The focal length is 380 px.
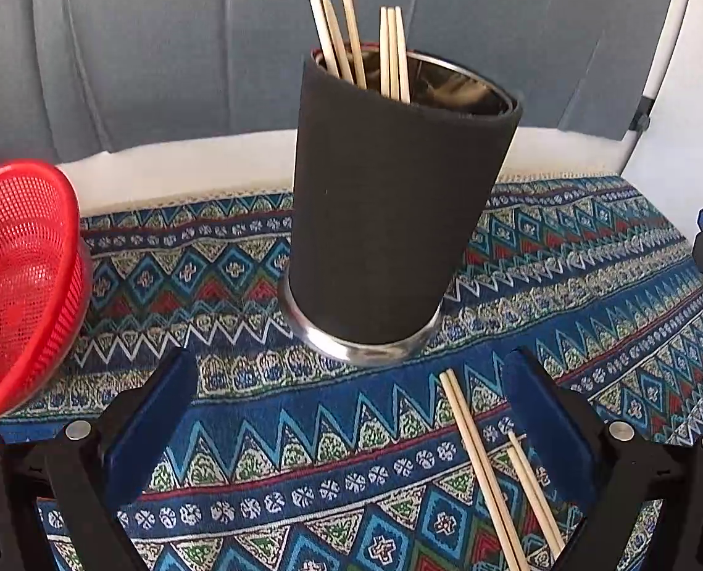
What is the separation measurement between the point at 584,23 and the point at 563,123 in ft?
0.630

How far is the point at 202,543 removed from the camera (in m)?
0.150

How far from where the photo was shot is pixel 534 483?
0.625 ft

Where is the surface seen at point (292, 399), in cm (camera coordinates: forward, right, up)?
(21.5, -3.4, -6.8)

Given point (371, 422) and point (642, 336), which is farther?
point (642, 336)

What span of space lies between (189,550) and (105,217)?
0.270 metres

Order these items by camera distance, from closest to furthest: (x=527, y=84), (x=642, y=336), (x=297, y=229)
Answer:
1. (x=297, y=229)
2. (x=642, y=336)
3. (x=527, y=84)

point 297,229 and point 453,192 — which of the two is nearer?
point 453,192

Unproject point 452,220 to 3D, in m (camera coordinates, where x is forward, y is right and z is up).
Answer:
(0.171, 0.047, 0.030)

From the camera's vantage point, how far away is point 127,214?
0.289 meters

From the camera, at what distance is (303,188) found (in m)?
0.182

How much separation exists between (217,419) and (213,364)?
3.5 centimetres

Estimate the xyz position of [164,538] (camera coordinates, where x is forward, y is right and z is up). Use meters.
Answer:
(0.147, -0.094, -0.134)

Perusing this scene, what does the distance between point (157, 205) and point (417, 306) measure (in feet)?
0.804

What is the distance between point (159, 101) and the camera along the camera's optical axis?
326 mm

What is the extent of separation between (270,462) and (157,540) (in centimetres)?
8.0

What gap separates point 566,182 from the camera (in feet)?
1.464

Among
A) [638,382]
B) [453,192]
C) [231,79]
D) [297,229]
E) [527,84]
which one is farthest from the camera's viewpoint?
[527,84]

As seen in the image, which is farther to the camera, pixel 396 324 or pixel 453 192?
pixel 396 324

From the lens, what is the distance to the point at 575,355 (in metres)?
0.264

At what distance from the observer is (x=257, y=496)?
6.89 inches

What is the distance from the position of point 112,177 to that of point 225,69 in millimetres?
173

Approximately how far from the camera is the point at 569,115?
0.540 metres
